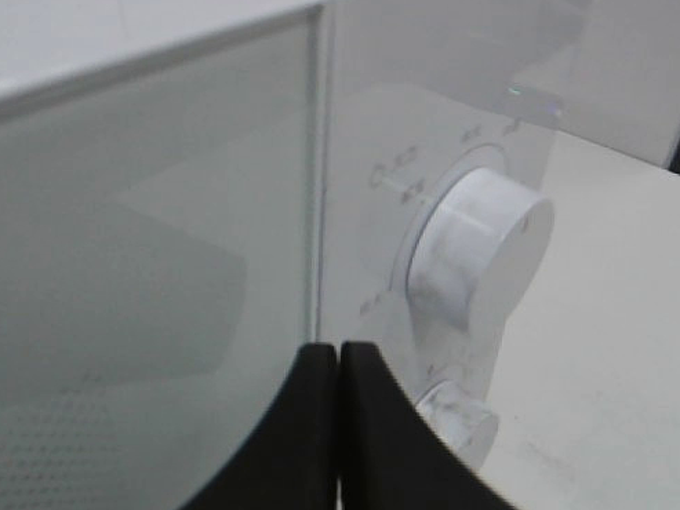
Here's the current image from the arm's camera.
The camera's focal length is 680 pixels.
<question>Depth check: is the spot at (519, 472) in front of the spot at (592, 148) from the camera's point of view?
[1] No
[2] Yes</question>
<answer>[2]</answer>
<question>Measure the straight-line distance from the spot at (574, 228) to the spot at (592, 148).
[1] 24.7 cm
[2] 12.3 cm
[3] 49.4 cm
[4] 6.2 cm</question>
<answer>[2]</answer>
<question>Give an estimate of the distance between the spot at (653, 233) and the spot at (671, 371).
[1] 7.3 cm
[2] 4.1 cm
[3] 13.2 cm
[4] 2.3 cm</question>
<answer>[3]</answer>
<question>How far away does the spot at (548, 383) sit from the point where this was shot?
[1] 19.2 cm
[2] 38.1 cm</question>
<answer>[2]</answer>
